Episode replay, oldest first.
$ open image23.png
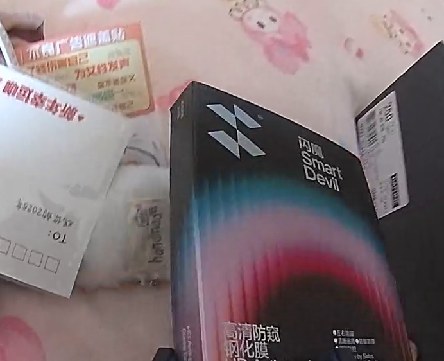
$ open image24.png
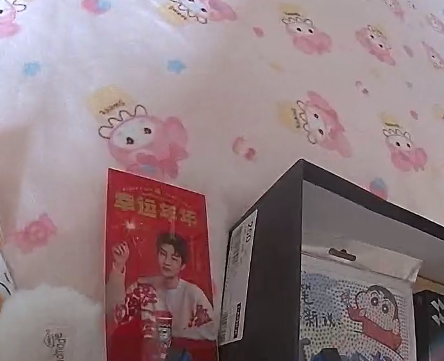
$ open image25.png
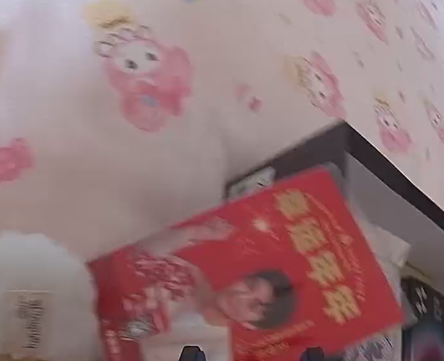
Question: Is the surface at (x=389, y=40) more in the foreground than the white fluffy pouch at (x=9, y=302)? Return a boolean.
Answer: false

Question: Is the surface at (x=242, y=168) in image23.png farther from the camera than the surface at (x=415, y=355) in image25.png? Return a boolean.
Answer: false

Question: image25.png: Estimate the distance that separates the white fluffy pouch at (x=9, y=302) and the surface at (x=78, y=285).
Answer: roughly 3.4 cm

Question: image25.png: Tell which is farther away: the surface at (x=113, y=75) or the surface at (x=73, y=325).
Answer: the surface at (x=113, y=75)

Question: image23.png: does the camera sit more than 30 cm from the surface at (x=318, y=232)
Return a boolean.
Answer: false

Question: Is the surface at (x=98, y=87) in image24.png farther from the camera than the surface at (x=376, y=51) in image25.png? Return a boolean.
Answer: false

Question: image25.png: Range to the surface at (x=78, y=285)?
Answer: roughly 16.4 cm

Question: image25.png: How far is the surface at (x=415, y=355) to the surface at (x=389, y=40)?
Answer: roughly 50.2 cm

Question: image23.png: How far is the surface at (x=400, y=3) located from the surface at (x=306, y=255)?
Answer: roughly 45.2 cm

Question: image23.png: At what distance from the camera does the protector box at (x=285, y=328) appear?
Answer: roughly 11.7 cm

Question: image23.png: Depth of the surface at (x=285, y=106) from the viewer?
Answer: roughly 26.5 cm

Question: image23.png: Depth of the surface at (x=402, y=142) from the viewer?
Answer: roughly 26.4 cm

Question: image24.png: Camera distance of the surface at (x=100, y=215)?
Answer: roughly 27.2 cm

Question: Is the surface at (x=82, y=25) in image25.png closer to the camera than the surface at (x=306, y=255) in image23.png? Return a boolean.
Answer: false

